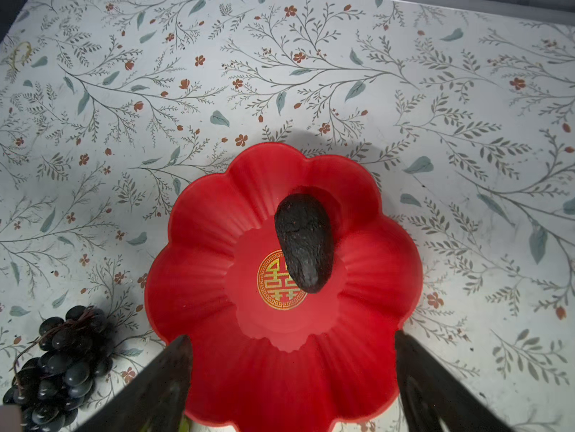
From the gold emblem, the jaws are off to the right as seen in the photo.
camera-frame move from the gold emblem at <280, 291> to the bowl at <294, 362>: 1.6 cm to the right, 5.8 cm down and 2.4 cm back
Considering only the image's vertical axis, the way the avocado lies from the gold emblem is up.
